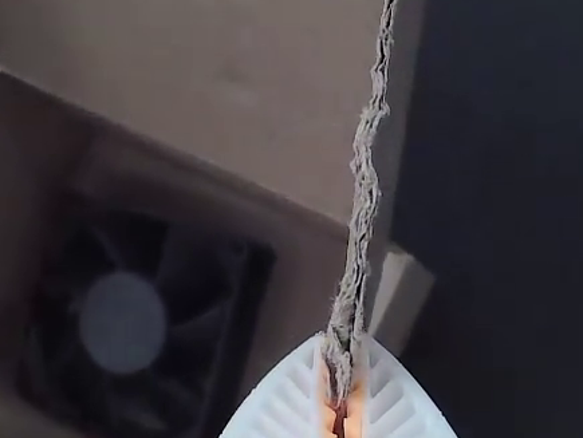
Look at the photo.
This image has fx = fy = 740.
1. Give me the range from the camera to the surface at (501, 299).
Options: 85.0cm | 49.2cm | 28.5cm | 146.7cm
28.5cm
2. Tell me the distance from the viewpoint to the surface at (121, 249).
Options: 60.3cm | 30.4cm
30.4cm
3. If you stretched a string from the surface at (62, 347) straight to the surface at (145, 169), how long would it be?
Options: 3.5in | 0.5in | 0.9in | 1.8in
3.5in
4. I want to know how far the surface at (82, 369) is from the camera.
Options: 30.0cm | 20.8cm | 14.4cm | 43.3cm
30.0cm
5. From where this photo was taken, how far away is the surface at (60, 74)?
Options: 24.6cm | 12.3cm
24.6cm
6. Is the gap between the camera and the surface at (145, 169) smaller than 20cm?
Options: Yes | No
No
